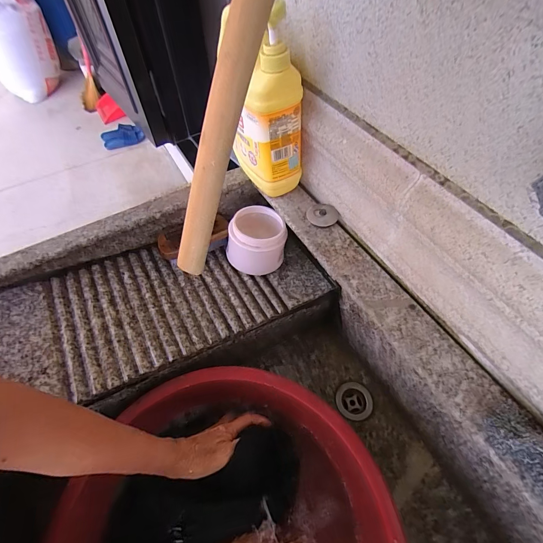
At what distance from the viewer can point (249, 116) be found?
15.54 inches

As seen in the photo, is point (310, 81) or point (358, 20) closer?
point (358, 20)

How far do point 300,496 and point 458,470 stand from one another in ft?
0.76

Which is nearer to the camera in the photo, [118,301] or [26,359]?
[26,359]

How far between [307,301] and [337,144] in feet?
0.81

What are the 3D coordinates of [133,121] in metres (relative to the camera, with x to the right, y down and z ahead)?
(-0.813, -0.882, 1.778)

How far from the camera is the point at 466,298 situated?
1.084 feet

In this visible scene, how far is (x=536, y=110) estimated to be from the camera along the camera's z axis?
8.56 inches

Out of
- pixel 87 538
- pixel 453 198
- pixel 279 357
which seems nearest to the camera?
pixel 453 198

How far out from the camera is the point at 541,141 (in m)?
0.22

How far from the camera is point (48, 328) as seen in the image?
16.69 inches

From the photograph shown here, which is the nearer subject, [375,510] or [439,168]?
[439,168]

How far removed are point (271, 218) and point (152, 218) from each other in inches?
7.78

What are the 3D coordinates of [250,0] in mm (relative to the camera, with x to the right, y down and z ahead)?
(-12, -144, 162)

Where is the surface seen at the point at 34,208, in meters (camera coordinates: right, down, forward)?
(-1.293, -0.341, 1.629)

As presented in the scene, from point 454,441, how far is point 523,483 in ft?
0.48

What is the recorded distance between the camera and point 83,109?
211.5 cm

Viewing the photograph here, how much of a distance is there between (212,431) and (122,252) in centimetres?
32.3

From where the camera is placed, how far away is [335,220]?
46.9 cm

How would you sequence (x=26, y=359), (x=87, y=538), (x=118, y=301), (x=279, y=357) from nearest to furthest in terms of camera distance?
(x=87, y=538), (x=26, y=359), (x=118, y=301), (x=279, y=357)

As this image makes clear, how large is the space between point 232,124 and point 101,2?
49.12 inches

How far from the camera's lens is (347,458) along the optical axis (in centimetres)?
39.6

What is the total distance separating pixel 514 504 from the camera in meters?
0.38
